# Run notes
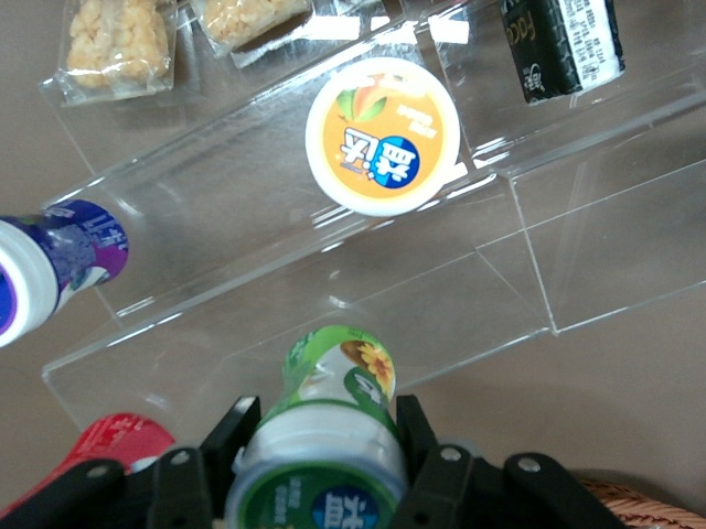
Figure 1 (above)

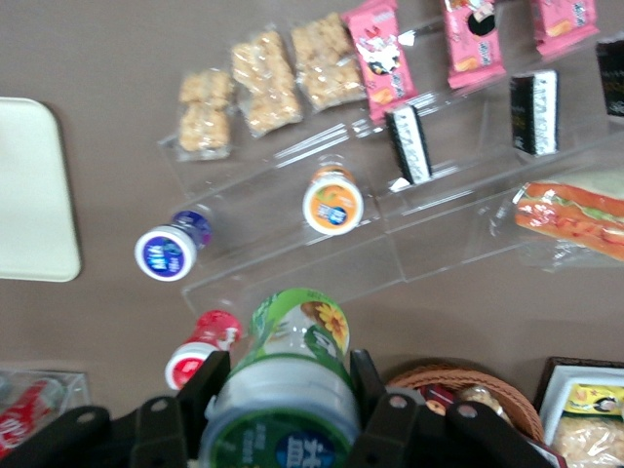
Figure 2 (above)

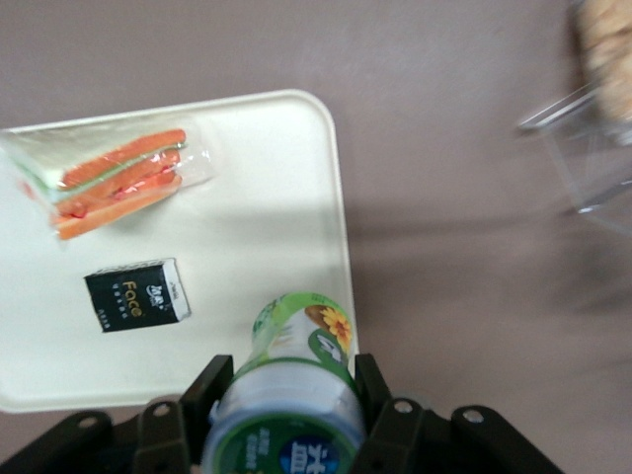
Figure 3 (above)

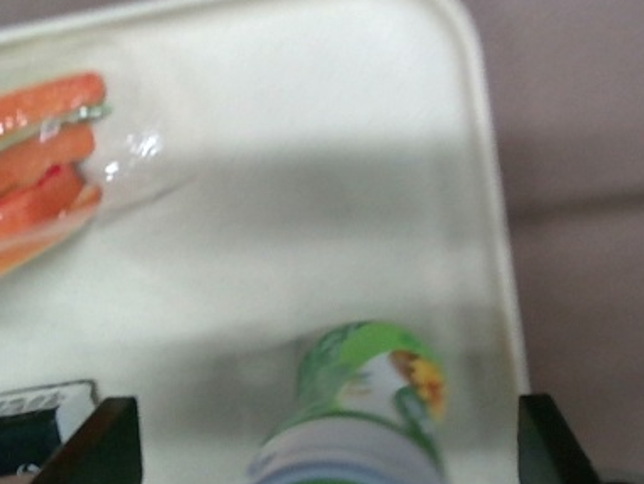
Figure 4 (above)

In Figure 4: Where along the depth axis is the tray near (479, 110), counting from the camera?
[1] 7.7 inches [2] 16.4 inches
[1] 7.7 inches
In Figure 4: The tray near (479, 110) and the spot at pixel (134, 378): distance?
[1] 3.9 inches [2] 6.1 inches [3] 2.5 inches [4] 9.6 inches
[2] 6.1 inches
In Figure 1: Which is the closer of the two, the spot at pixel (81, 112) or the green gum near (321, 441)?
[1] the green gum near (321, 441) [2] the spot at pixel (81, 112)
[1] the green gum near (321, 441)
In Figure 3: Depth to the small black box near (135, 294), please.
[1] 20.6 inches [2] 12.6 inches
[2] 12.6 inches
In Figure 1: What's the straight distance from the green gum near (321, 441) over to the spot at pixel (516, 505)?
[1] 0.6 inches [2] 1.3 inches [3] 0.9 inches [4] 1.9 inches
[4] 1.9 inches
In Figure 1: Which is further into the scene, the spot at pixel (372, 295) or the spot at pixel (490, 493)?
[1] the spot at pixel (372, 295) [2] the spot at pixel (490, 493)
[1] the spot at pixel (372, 295)
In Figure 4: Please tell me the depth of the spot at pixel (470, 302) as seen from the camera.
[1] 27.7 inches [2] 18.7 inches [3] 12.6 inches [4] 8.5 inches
[4] 8.5 inches
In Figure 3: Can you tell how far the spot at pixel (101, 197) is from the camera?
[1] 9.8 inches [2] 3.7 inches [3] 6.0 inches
[1] 9.8 inches
